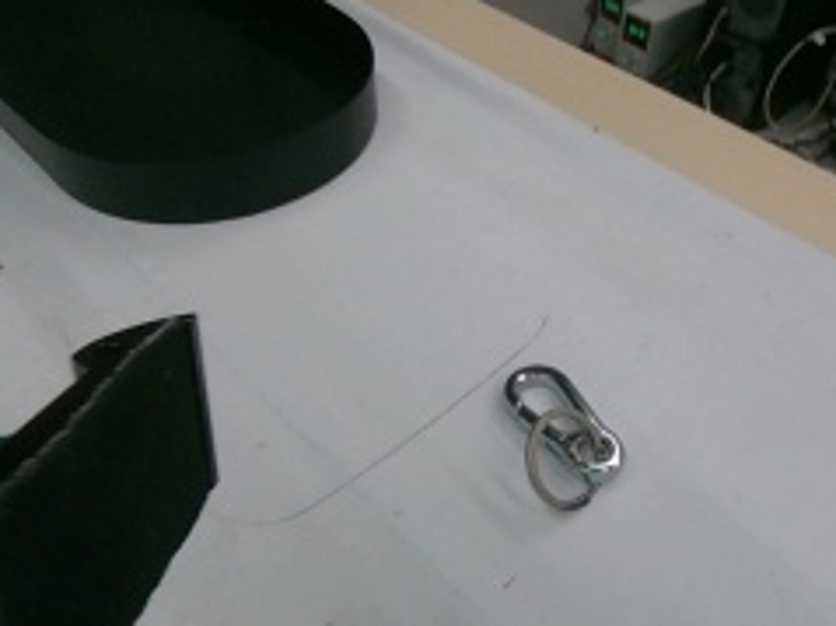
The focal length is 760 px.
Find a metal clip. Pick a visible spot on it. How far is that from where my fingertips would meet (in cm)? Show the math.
Where the fingertips would meet: at (535, 358), depth ≈ 11.2 cm
Metal clip: at (564, 428), depth ≈ 24.3 cm
Ahead = object depth - fingertip depth = 24.3 - 11.2 = 13.1 cm
Right of the fingertips ≈ 2.0 cm
Down from the fingertips ≈ 3.0 cm
Distance = sqrt(ahead^2 + right^2 + down^2) = sqrt(13.1^2 + 2.0^2 + 3.0^2) = 13.6 cm
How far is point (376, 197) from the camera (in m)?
0.324
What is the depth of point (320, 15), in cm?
38.3
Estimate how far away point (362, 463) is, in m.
0.233
